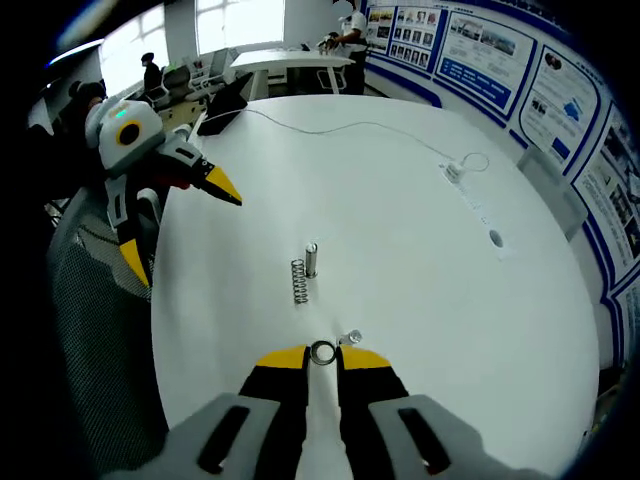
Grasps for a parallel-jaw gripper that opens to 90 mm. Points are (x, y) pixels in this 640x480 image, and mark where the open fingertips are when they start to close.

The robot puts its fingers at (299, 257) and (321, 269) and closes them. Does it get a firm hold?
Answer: Yes

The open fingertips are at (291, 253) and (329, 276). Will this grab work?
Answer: Yes

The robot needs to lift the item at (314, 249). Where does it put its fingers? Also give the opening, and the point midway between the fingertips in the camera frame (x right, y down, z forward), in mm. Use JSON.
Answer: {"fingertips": [[301, 241], [311, 287]], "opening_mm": 58, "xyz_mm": [-20, 18, 230]}

